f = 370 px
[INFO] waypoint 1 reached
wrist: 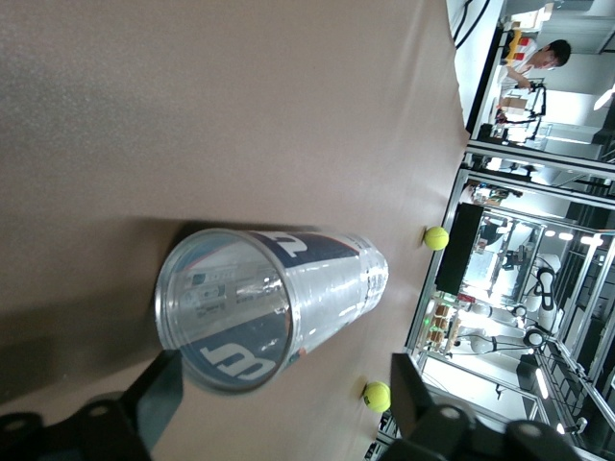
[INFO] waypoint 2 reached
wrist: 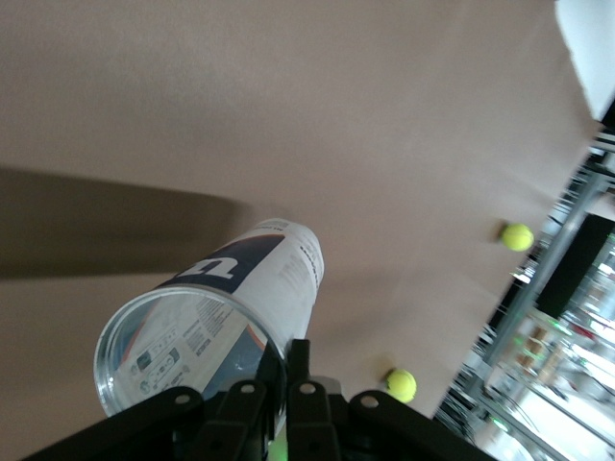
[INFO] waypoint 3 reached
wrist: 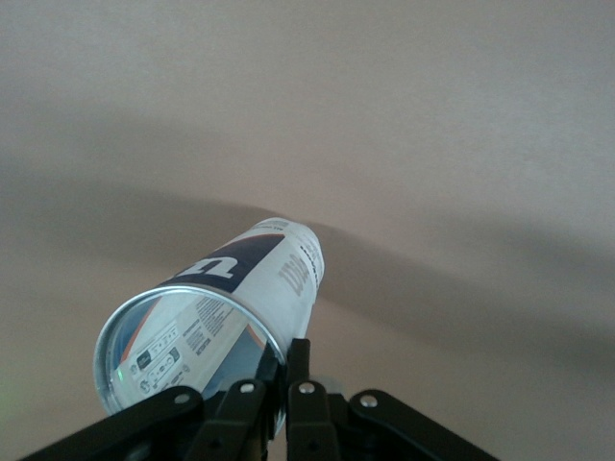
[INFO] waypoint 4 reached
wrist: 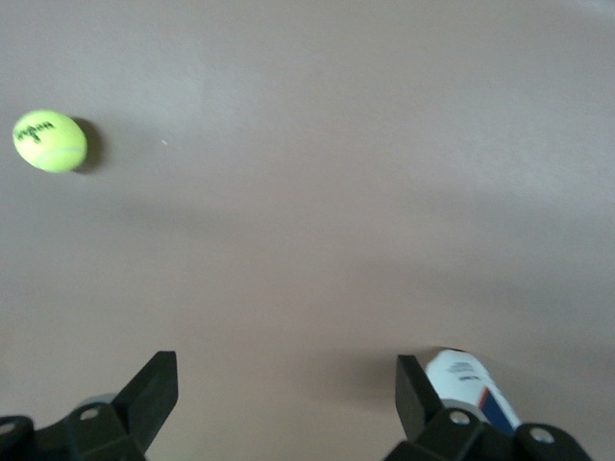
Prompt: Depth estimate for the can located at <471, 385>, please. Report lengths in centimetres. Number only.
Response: 40.8

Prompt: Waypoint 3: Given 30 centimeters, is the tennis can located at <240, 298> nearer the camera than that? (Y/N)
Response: Y.

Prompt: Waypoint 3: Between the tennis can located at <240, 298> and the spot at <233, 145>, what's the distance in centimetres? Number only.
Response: 23.9

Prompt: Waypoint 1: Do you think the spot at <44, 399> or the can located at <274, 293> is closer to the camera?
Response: spot at <44, 399>

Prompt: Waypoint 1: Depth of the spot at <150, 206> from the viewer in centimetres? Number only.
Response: 16.7

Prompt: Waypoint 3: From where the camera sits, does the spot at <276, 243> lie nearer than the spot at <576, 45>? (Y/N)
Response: Y.

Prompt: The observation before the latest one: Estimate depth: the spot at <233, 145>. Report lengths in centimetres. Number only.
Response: 34.9

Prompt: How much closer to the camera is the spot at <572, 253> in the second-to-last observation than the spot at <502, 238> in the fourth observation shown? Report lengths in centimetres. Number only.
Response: 8.8

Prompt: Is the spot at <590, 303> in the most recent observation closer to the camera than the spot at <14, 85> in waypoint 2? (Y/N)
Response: N.

